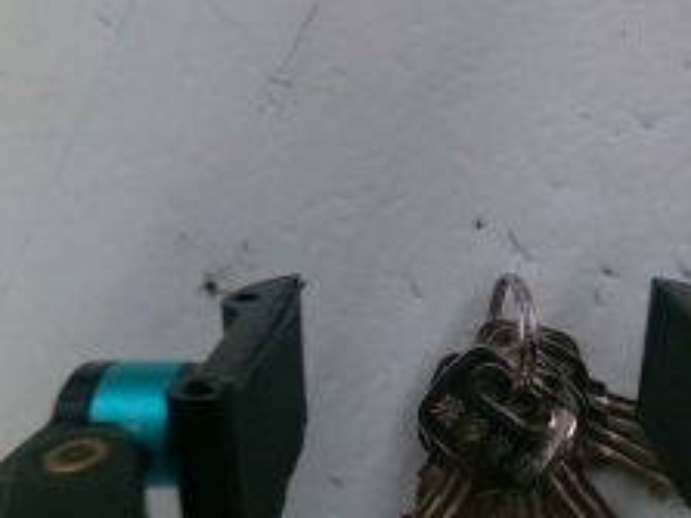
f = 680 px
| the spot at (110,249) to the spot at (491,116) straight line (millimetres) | 81 |
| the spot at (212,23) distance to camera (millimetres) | 141 |
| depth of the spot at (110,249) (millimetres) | 142 |
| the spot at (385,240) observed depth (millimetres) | 131 |
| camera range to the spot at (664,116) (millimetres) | 123 |
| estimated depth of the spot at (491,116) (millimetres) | 129 |
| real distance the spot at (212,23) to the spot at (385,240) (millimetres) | 57 |
